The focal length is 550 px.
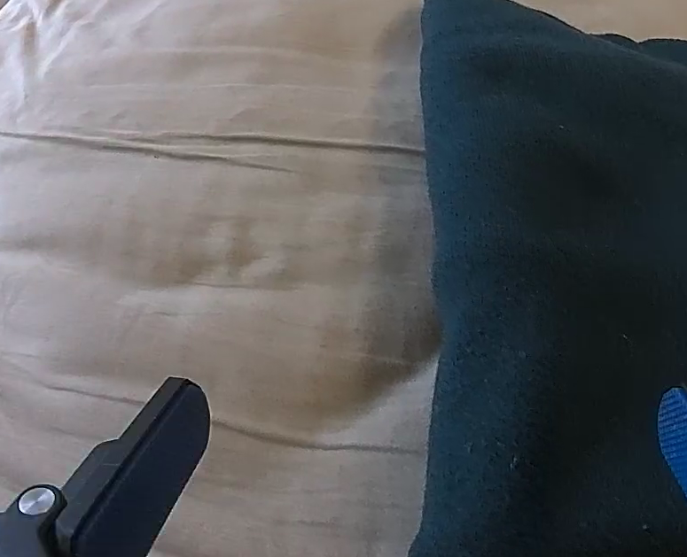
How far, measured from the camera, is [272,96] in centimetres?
25.1

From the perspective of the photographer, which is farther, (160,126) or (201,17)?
(201,17)

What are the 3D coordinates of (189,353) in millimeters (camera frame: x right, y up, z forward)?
(-53, -26, 181)

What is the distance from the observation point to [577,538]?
12.3 cm

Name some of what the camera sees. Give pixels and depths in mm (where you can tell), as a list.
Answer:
- dark green garment (654, 268)
- beige bed (167, 153): 240 mm

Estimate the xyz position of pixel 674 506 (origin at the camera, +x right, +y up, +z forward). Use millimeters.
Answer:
(87, -66, 121)

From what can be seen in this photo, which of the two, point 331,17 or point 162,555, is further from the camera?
point 331,17

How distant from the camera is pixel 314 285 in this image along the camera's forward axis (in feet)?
0.620

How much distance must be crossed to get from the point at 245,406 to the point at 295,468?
2.5 cm

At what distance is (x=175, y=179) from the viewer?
0.228 m

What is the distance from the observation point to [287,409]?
0.550 ft

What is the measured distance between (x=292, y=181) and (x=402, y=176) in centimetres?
4.5

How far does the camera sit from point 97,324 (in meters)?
0.193

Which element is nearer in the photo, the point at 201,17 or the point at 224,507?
the point at 224,507

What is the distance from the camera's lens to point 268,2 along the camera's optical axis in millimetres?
309

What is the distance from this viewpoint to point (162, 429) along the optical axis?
0.095 m

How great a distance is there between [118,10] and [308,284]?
290 mm
